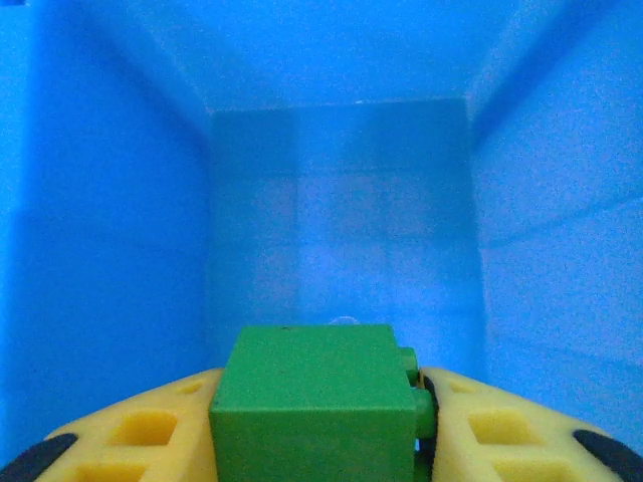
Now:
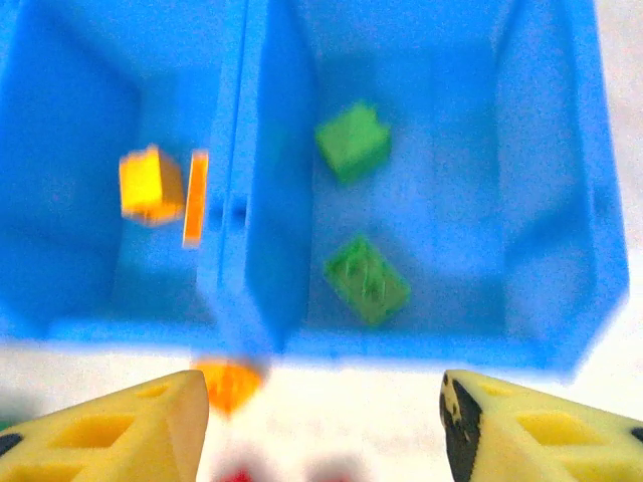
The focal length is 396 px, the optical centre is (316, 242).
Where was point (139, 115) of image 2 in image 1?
out of view
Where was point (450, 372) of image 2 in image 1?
on the gripper
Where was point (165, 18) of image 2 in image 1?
out of view
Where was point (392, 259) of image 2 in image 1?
hidden
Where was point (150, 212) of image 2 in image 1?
out of view
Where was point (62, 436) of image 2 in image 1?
on the gripper
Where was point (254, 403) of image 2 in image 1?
out of view
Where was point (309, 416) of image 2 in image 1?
out of view
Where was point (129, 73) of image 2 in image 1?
out of view
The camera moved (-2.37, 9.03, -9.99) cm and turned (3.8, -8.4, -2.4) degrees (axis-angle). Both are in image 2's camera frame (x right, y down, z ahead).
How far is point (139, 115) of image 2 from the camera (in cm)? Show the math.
In image 1: out of view, so can't triangulate
Estimated depth ≈ 32.7 cm
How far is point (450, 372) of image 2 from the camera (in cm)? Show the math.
In image 1: it moves with the camera, so can't triangulate
Estimated depth ≈ 8.6 cm
